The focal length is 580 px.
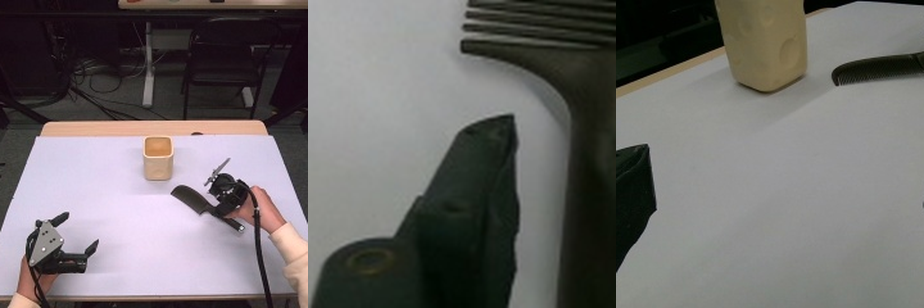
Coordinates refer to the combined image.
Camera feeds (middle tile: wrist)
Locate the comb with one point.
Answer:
[611,9]

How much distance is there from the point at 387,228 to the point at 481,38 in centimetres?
4.8

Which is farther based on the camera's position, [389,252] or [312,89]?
[312,89]

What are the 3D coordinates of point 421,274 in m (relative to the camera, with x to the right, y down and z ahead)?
(-0.004, 0.014, 0.070)

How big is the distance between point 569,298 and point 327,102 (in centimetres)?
7.3

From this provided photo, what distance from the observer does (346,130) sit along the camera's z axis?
0.139 metres

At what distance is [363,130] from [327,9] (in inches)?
1.13

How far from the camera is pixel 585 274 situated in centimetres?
9.9

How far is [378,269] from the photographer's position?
70mm

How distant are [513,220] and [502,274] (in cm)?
1.2

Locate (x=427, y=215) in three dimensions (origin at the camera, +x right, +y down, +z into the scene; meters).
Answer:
(-0.004, 0.007, 0.072)

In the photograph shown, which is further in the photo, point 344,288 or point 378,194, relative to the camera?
point 378,194

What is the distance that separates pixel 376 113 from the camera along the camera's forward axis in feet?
0.454

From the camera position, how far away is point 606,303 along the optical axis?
0.097 m

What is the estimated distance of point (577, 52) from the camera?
0.405ft

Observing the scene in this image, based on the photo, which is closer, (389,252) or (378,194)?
(389,252)

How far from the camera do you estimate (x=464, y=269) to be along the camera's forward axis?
7.2 centimetres

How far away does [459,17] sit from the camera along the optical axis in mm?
136
